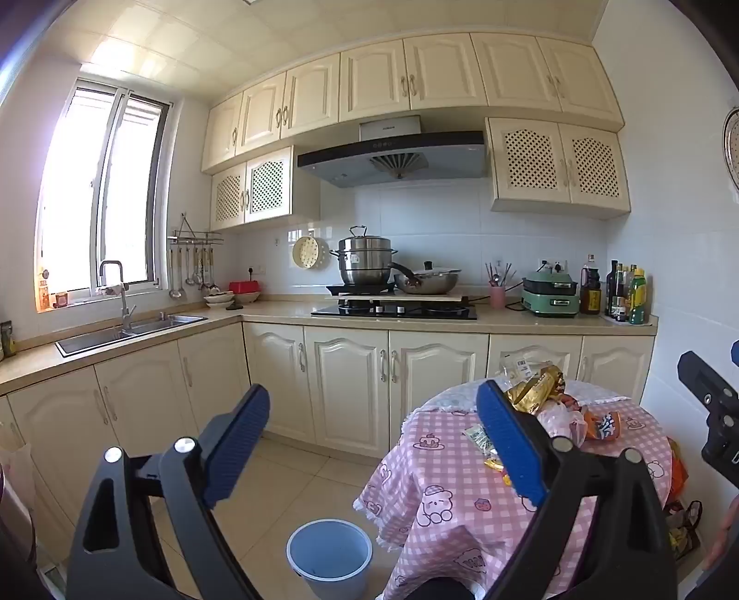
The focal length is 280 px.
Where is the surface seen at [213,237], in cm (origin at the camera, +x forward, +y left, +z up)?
(177.8, 114.6, 51.9)

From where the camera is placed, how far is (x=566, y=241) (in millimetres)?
1309

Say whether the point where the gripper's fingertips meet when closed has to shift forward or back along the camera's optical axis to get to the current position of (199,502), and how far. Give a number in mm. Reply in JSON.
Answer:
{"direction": "back", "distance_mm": 78}

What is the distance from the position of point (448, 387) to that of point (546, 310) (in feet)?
1.726

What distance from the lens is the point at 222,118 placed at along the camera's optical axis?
4.834ft

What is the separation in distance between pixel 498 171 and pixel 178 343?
5.312 feet

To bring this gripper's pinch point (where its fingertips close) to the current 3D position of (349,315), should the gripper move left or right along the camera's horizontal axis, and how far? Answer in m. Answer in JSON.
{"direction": "left", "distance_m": 0.101}

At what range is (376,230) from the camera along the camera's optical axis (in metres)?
1.676

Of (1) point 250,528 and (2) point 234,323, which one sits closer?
(1) point 250,528

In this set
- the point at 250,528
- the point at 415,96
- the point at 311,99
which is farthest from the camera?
the point at 311,99

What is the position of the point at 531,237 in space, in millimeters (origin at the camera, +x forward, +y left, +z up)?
(1378, -890, 399)

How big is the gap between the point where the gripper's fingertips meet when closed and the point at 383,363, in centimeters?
105.9

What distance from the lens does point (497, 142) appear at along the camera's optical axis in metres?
1.088

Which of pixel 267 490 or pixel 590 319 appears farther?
pixel 267 490

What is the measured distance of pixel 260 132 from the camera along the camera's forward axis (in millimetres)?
1378

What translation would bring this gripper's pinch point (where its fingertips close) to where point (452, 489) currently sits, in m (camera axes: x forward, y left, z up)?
(0.200, -0.112, -0.220)

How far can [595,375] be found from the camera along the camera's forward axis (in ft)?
2.879

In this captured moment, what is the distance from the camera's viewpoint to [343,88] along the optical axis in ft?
3.843

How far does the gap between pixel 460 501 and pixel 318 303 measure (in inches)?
58.45

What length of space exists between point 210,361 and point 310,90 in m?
1.548

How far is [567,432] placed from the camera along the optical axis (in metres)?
0.343

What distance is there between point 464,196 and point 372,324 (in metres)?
0.932

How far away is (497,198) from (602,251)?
0.797 meters

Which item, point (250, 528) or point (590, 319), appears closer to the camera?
point (250, 528)

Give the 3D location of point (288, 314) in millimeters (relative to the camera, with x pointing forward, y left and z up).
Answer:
(1375, 418, -28)

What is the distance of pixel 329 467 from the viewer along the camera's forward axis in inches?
50.90

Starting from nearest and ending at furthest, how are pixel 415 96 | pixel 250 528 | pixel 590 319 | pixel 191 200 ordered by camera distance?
pixel 250 528 < pixel 590 319 < pixel 415 96 < pixel 191 200
